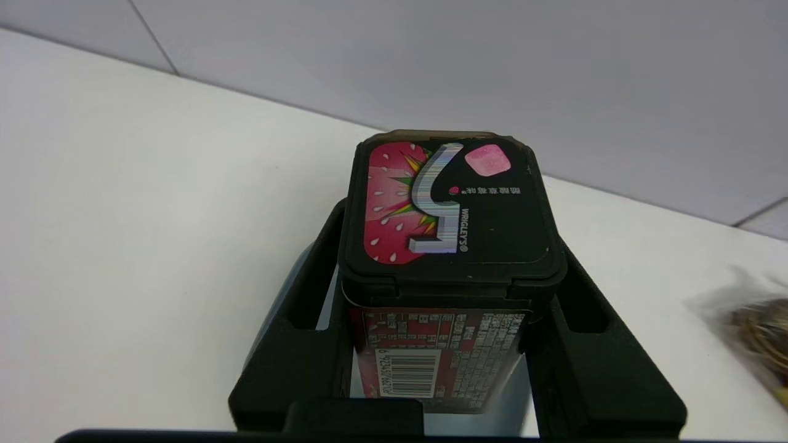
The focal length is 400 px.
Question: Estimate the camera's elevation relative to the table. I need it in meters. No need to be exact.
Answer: 0.23

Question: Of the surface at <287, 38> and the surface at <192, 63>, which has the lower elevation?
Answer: surface at <192, 63>

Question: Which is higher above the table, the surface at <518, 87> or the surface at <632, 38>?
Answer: surface at <632, 38>

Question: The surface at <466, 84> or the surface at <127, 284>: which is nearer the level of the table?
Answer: surface at <127, 284>

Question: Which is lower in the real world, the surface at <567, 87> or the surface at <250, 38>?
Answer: surface at <250, 38>

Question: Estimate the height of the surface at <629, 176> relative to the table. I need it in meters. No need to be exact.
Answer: 0.02

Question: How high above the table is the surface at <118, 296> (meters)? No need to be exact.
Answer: 0.00

